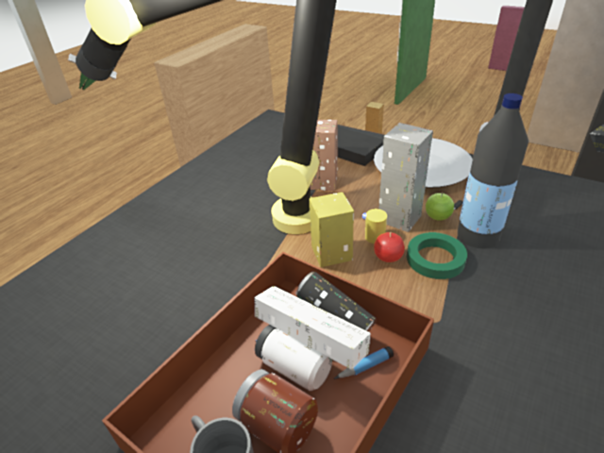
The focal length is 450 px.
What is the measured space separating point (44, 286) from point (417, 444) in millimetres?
766

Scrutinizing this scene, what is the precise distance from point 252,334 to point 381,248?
0.302 metres

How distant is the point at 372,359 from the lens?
28.08 inches

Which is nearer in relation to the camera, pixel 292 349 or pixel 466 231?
pixel 292 349

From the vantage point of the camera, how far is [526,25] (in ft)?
2.994

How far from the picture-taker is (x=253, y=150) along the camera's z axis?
1.314 m

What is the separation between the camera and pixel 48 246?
220.1 cm

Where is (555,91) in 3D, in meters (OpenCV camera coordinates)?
(1.430, -0.764, 2.522)

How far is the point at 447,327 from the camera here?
77.9cm

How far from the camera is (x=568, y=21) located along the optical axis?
7.583ft

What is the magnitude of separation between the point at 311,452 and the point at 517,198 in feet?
2.519

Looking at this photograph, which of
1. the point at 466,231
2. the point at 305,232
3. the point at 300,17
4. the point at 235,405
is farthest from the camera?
the point at 305,232

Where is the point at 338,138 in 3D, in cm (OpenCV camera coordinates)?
(10.4, -25.1, 127.3)

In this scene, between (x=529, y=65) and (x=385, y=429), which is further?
(x=529, y=65)

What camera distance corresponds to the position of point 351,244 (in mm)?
896

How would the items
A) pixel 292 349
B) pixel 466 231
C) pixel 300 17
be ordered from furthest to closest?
pixel 466 231, pixel 300 17, pixel 292 349

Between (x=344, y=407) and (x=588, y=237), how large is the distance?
0.654 metres

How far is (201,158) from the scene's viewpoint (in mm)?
1294

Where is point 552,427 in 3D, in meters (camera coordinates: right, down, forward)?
(0.356, 0.285, 0.635)

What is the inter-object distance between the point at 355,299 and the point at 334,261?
0.140 m

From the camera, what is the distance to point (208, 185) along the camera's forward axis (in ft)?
3.864

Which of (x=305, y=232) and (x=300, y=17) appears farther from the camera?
(x=305, y=232)

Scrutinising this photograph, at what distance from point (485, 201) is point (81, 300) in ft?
2.656
